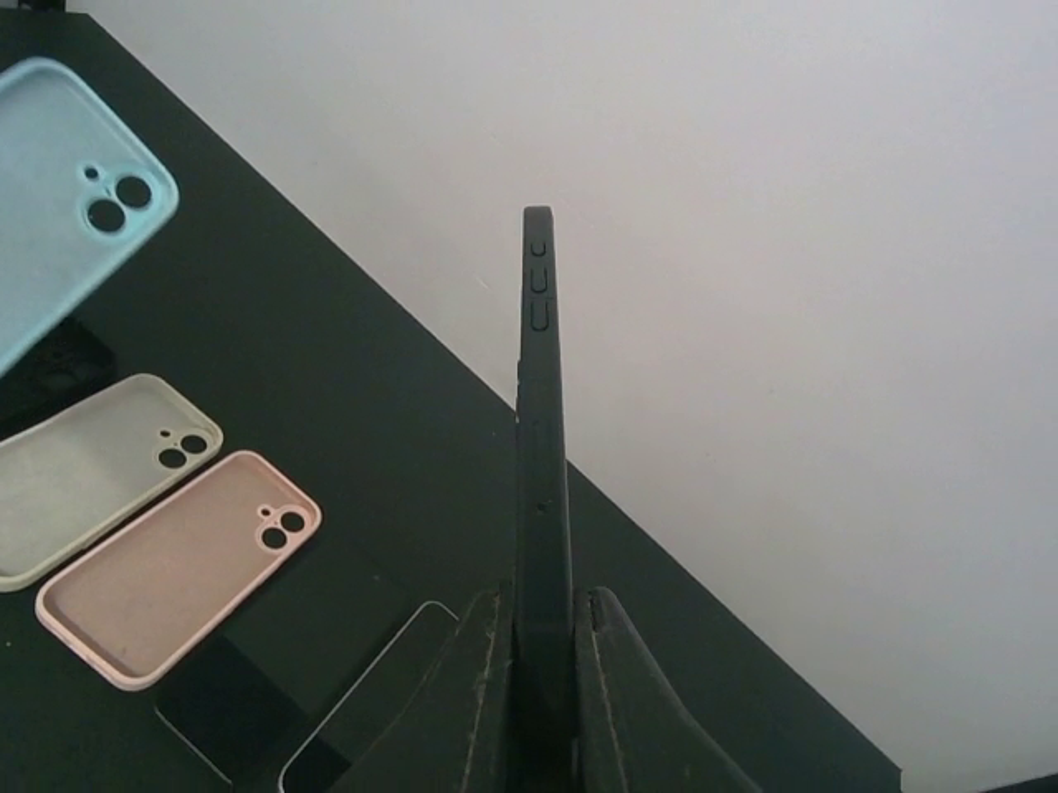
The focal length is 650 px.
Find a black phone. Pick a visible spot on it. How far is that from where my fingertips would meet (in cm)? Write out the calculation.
Where the fingertips would meet: pixel (541, 623), depth ≈ 9.6 cm
Black phone: pixel (243, 698), depth ≈ 34.4 cm
Forward = object depth - fingertip depth = 34.4 - 9.6 = 24.8 cm
Right of the fingertips ≈ -15.2 cm
Down from the fingertips ≈ 12.8 cm
Distance = sqrt(forward^2 + right^2 + down^2) = sqrt(24.8^2 + (-15.2)^2 + 12.8^2) = 31.8 cm
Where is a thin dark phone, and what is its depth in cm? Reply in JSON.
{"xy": [381, 694], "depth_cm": 38.2}
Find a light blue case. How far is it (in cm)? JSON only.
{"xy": [68, 152], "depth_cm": 27.2}
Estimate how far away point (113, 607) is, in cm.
33.9
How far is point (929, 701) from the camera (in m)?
0.542
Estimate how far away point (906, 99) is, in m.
0.385
